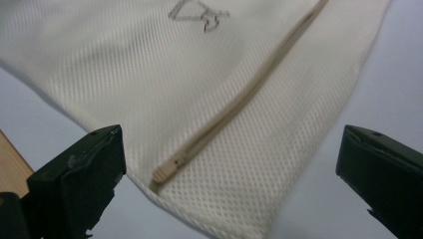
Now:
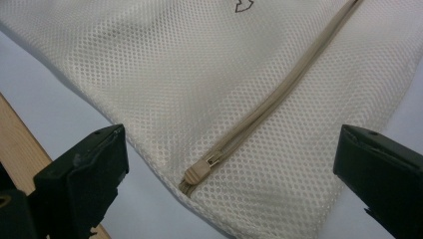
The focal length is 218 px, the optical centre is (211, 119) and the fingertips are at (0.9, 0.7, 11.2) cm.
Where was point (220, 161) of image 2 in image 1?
[186, 161]
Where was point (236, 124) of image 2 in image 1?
[201, 128]
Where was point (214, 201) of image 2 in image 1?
[180, 196]
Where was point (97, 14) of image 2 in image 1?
[79, 39]
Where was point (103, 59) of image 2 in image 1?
[83, 77]
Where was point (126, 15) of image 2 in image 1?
[105, 38]
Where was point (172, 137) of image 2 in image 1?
[144, 144]
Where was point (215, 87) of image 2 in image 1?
[185, 97]
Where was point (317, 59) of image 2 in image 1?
[276, 67]
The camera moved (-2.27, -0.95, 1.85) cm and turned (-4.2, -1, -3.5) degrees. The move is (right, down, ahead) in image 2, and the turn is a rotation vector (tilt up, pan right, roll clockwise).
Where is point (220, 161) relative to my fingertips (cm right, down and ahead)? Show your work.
Match in image 1: (186, 161)
Lens distortion: small
Without the rotation = (186, 161) rotated by (4.2, 1, 3.5) degrees = (188, 143)
Parallax in x = 188 − 220 = -32 px
Pixels from centre = 188 − 211 = -23 px
Depth = (focal length × move right − pixels from centre × move ahead) / parallax = (218 × (-2.27) − (-23) × 1.85) / (-32) = (-494.86 − (-42.55)) / (-32) = -452.31 / (-32) = 14.1 cm
Right of the camera = (x − centre x) × depth / focal length = (220 − 211) × 14.1 / 218 = 0.6 cm
Down from the camera = (y − centre y) × depth / focal length = (161 − 119) × 14.1 / 218 = 2.7 cm
Offset = (right, down, depth) − fingertips = (0.6, 2.7, 14.1) − (0.9, 0.7, 11.2) = (-0.3, 2.0, 2.9) cm
Would closing now pinch that exact spot? no
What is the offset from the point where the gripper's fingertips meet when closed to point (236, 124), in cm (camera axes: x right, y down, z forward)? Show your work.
Match in image 1: (201, 128)
Lens distortion: small
Without the rotation = (201, 128) rotated by (4.2, 1, 3.5) degrees = (205, 112)
Parallax in x = 205 − 236 = -31 px
Pixels from centre = 205 − 211 = -6 px
Depth = (focal length × move right − pixels from centre × move ahead) / parallax = (218 × (-2.27) − (-6) × 1.85) / (-31) = (-494.86 − (-11.1)) / (-31) = -483.76 / (-31) = 15.6 cm
Right of the camera = (x − centre x) × depth / focal length = (236 − 211) × 15.6 / 218 = 1.8 cm
Down from the camera = (y − centre y) × depth / focal length = (124 − 119) × 15.6 / 218 = 0.4 cm
Offset = (right, down, depth) − fingertips = (1.8, 0.4, 15.6) − (0.9, 0.7, 11.2) = (0.9, -0.3, 4.4) cm
Would closing now pinch that exact spot? no
